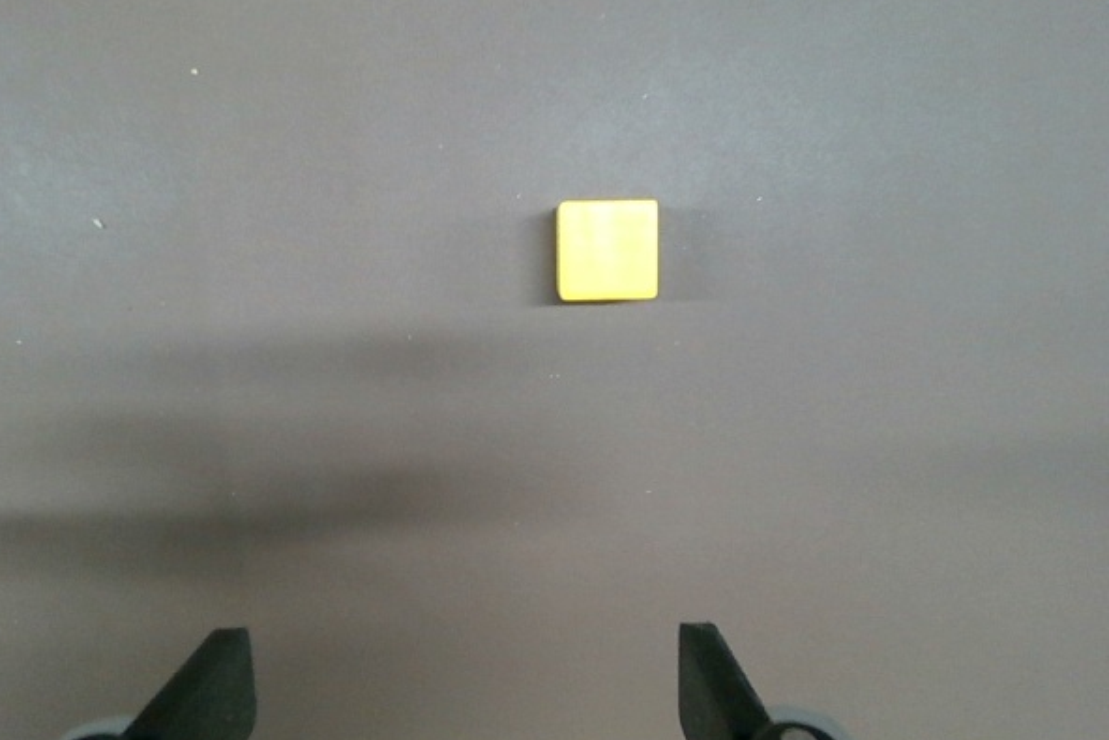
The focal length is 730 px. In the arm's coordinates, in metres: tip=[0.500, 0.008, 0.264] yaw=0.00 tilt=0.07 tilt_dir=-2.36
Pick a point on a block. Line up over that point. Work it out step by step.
Block: pixel (609, 251)
Where the gripper would land: (514, 402)
Offset right in the image ≈ 0.051 m
Offset up in the image ≈ 0.086 m
Image right, in the arm's axes = (cos(yaw), sin(yaw)) = (cos(0.00), sin(0.00)) = (1.000, 0.000)
Image up, in the arm's axes = (-sin(yaw), cos(yaw)) = (0.000, 1.000)
Move = offset right × image right + offset up × image up = 0.051 × (1.000, 0.000) + 0.086 × (0.000, 1.000) = (0.051, 0.086) m
Goal = tip + move = (0.500, 0.008) + (0.051, 0.086) = (0.551, 0.094) m
Length of the move = √(0.051² + 0.086²) = 0.100 m
Lined up before moving (within 0.02 m)? 0.100 ≥ 0.02, so no
